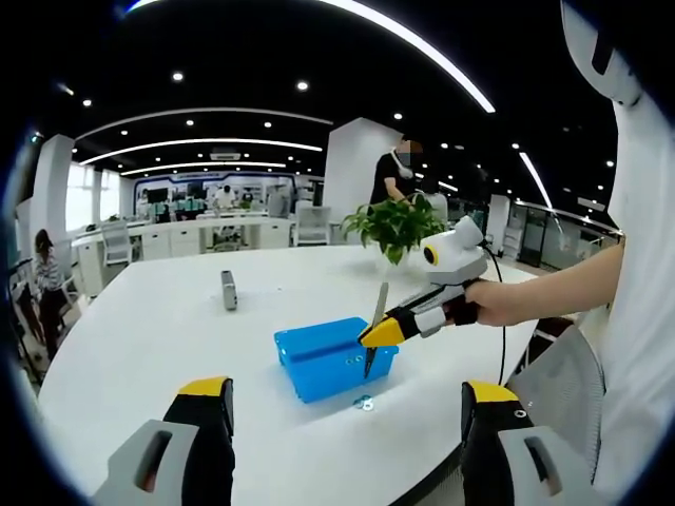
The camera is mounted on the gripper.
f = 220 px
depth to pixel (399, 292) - 27.8in.
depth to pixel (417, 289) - 29.3in.
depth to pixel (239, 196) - 187.1in.
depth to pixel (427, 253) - 10.4in.
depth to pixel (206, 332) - 14.8in.
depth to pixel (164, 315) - 15.4in.
